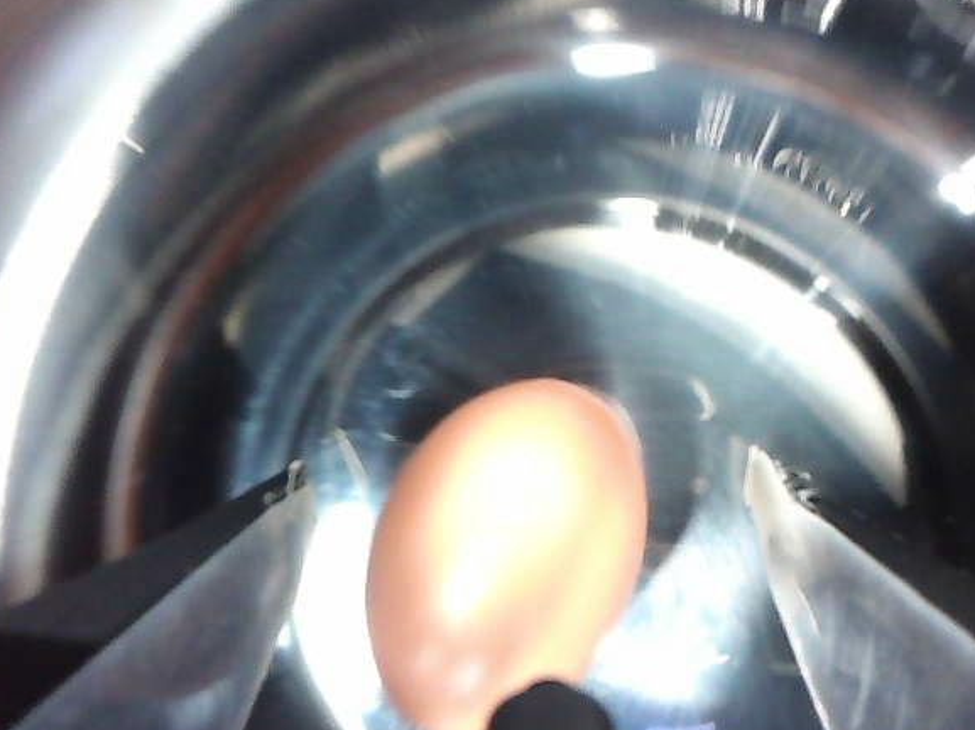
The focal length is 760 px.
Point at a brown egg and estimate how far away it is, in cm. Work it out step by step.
Pixel: (551, 534)
Edges: (406, 715), (598, 397)
Apparent size = sqrt((598 - 406)^2 + (715 - 397)^2) = 371 px
Real size ≈ 5.4 cm
Distance = focal length * real size / apparent size = 760 * 5.4 / 371 = 11.1 cm
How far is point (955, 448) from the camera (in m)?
0.154
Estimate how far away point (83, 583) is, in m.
0.088
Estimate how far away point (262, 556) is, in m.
0.111
